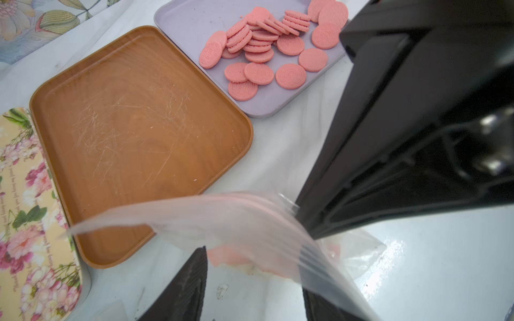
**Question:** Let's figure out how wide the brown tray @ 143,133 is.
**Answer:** 24.6 centimeters

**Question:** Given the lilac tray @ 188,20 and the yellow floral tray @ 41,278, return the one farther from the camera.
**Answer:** the lilac tray

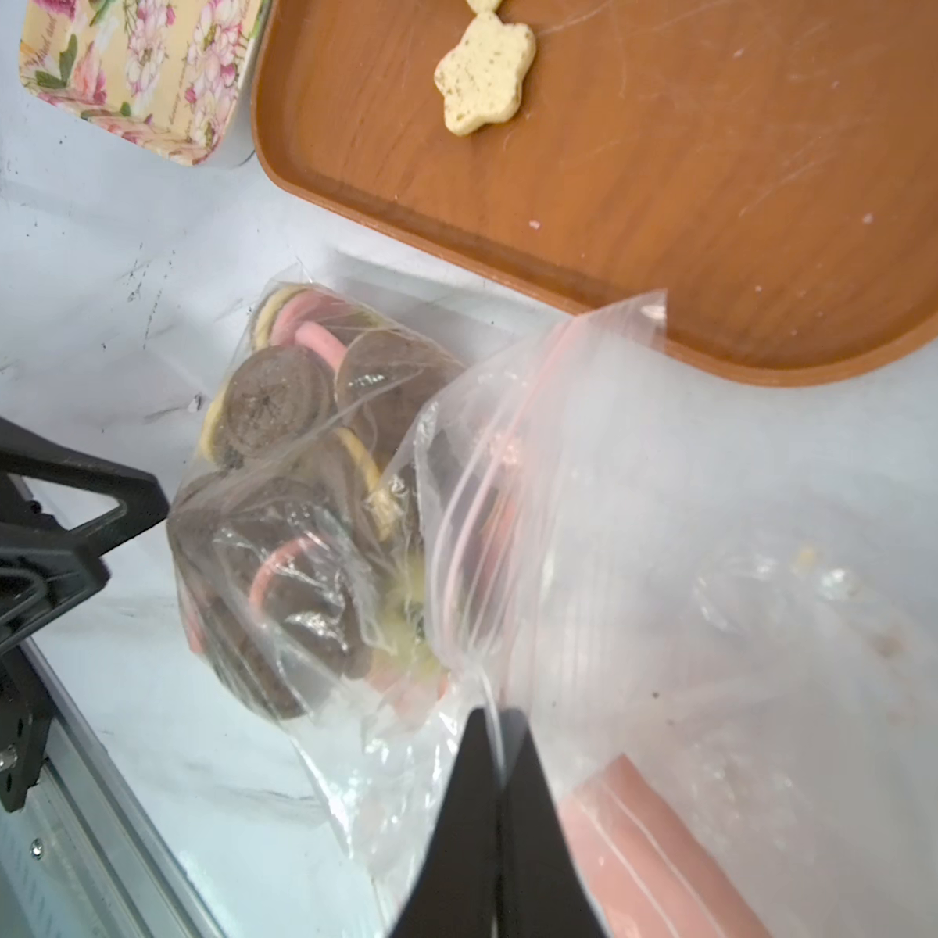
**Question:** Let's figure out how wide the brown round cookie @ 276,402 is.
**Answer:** 3.5 centimeters

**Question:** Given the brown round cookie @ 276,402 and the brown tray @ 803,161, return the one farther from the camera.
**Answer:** the brown round cookie

